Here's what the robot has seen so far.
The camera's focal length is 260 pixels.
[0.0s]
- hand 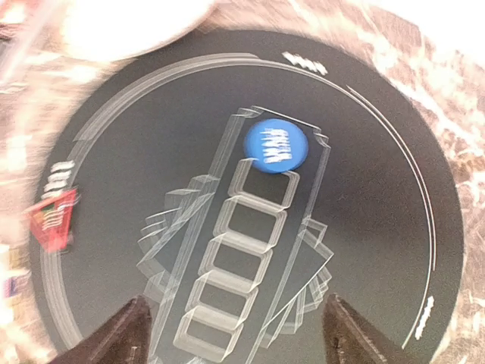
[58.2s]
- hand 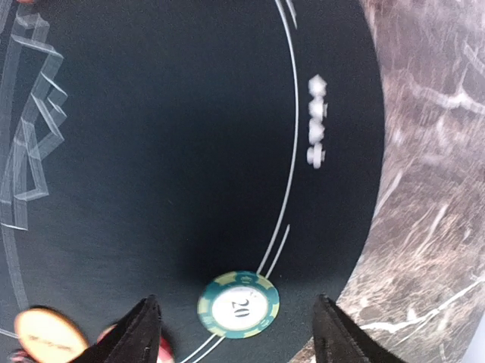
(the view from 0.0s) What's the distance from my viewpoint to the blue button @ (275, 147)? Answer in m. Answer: 0.229 m
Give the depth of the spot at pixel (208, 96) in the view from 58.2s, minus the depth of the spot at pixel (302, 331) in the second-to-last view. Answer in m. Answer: -0.092 m
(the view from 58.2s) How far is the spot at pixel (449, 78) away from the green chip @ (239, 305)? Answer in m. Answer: 0.195 m
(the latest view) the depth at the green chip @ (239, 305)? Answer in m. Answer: 0.117 m
